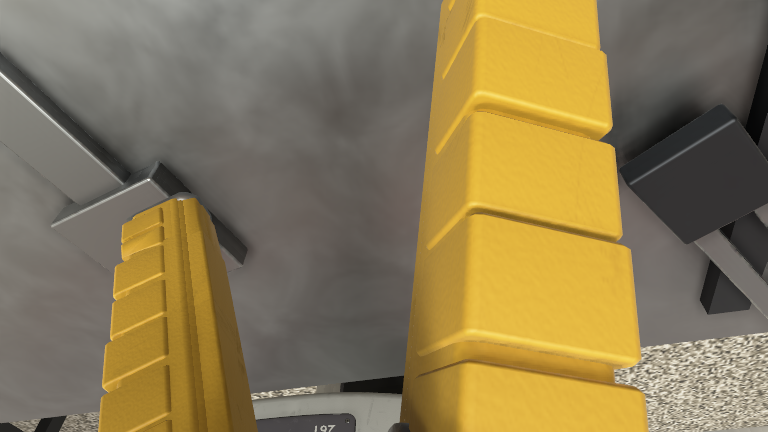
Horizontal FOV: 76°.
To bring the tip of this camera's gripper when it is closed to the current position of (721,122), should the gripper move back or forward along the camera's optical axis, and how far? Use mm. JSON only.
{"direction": "forward", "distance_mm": 69}

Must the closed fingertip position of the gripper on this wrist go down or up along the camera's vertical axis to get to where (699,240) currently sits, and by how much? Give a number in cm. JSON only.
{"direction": "down", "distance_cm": 2.7}

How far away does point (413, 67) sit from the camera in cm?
22.1

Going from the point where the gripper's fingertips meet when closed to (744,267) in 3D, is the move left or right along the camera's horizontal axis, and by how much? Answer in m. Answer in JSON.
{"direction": "right", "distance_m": 0.196}

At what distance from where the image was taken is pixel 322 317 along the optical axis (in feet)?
1.140

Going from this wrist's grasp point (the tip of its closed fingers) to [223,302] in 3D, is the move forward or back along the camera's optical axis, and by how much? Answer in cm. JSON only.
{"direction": "back", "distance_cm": 2.3}

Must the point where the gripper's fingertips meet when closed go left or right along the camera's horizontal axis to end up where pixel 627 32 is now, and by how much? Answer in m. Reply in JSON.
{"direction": "right", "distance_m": 0.099}

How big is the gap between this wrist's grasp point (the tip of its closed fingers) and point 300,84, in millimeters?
107

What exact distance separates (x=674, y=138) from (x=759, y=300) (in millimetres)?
143

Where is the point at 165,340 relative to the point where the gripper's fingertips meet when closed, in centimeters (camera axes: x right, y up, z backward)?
(-4.9, -4.0, 3.8)

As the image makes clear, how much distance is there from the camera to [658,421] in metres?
2.257

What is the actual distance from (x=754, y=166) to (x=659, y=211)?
42mm

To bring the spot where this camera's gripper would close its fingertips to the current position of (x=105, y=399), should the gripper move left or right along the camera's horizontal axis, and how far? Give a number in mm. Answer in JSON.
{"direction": "left", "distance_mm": 57}

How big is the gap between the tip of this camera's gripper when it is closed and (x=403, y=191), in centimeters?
12.9

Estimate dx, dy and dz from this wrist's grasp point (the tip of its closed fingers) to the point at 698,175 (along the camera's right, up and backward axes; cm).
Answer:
(14.0, 0.4, -8.5)

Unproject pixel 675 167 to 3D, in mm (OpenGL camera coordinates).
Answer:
(131, 22, -223)

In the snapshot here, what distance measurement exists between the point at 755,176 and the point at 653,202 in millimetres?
43

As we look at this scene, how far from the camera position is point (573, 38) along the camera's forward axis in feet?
0.200

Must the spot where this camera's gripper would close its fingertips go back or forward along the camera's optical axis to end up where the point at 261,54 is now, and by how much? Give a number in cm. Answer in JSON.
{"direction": "forward", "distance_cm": 7.7}

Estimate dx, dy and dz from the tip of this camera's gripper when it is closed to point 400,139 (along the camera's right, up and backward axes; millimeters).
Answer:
(5, 24, -106)
